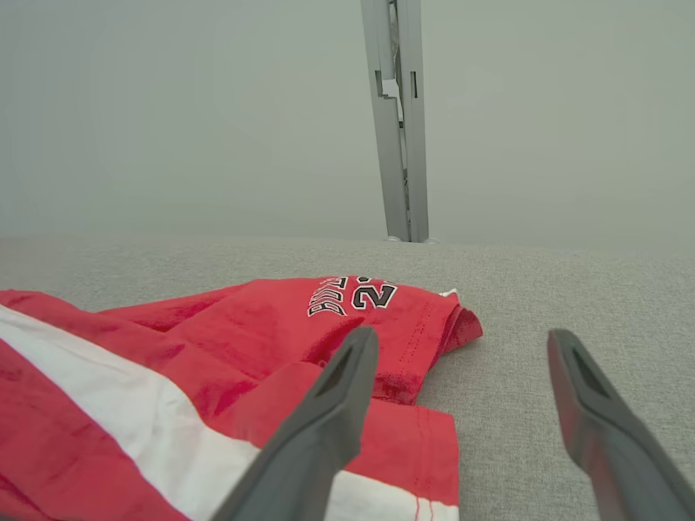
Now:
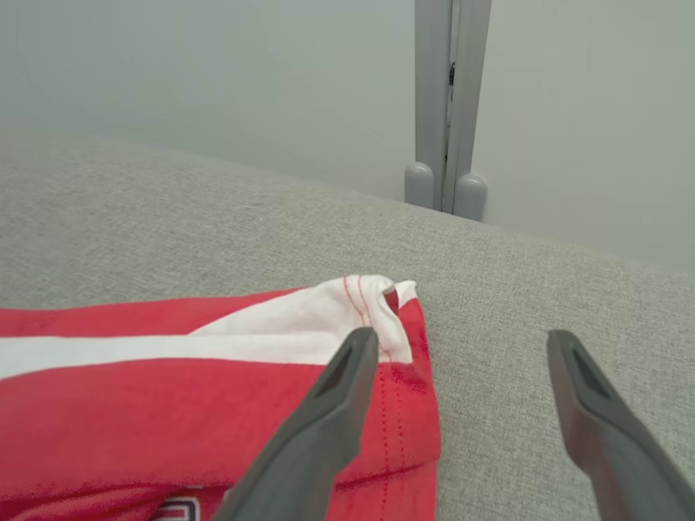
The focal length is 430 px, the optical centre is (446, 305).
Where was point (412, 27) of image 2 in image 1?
[374, 146]
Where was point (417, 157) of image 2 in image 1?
[389, 232]
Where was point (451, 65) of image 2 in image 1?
[404, 170]
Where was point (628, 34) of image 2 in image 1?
[512, 129]
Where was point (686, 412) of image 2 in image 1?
[561, 285]
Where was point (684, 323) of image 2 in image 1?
[561, 258]
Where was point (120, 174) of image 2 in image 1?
[216, 242]
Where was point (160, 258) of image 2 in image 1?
[265, 269]
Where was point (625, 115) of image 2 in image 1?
[524, 178]
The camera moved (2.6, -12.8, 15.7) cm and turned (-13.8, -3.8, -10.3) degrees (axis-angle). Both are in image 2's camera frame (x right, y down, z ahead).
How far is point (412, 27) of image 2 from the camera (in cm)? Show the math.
Same point in image 1: (374, 146)
Lens distortion: small
Without the rotation = (374, 146) rotated by (13.8, 3.8, 10.3) degrees = (439, 7)
Shift in x = 439 - 412 = 27 px
Pixels from centre = 439 - 446 = -7 px
Depth = (focal length * move right - pixels from centre * move ahead) / shift = (430 * 2.6 - (-7) * 15.7) / 27 = (1118 - (-109.9)) / 27 = 1227.9 / 27 = 45.5 cm
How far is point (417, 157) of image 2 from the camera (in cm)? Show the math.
Same point in image 1: (389, 232)
Lens distortion: small
Without the rotation = (389, 232) rotated by (13.8, 3.8, 10.3) degrees = (439, 113)
Shift in y = 113 - 157 = -44 px
Pixels from centre = 113 - 305 = -192 px
Depth = (focal length * move down - pixels from centre * move ahead) / shift = (430 * (-12.8) - (-192) * 15.7) / (-44) = (-5504 - (-3014.4)) / (-44) = -2489.6 / (-44) = 56.6 cm
